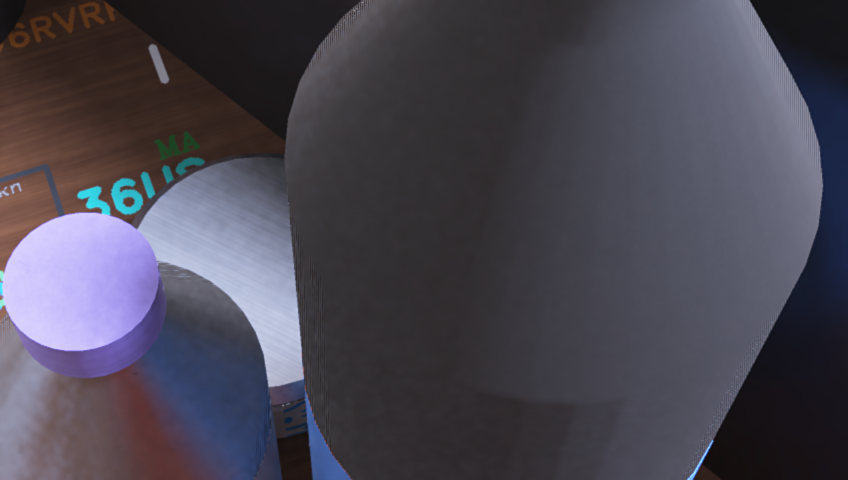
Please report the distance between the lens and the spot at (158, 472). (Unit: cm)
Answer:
33.3 centimetres
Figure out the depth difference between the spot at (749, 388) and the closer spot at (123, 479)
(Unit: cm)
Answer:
9.5 centimetres
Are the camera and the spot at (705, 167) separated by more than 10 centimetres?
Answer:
yep
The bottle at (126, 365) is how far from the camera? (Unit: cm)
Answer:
31.1 centimetres
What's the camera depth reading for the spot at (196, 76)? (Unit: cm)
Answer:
54.2 centimetres
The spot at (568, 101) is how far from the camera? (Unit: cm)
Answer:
20.9 centimetres
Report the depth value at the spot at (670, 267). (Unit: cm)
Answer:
22.7 centimetres
